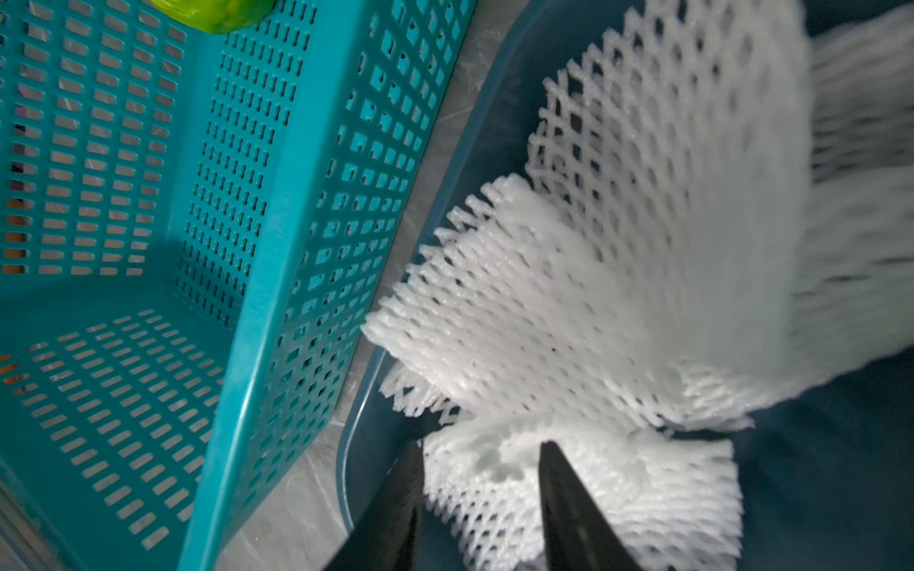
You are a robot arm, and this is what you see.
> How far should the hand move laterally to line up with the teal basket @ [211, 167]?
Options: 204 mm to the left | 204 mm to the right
204 mm to the left
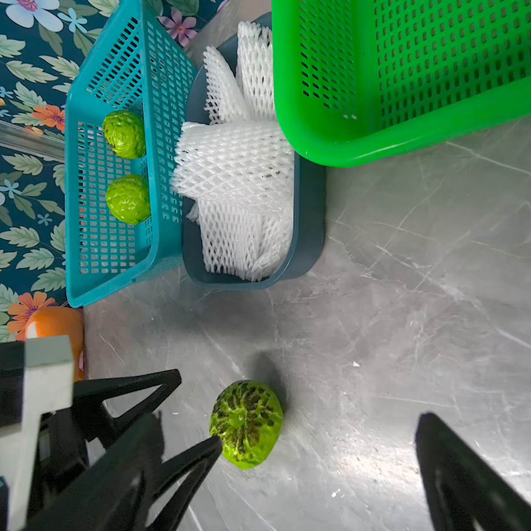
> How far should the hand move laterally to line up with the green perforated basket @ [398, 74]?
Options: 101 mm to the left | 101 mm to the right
101 mm to the right
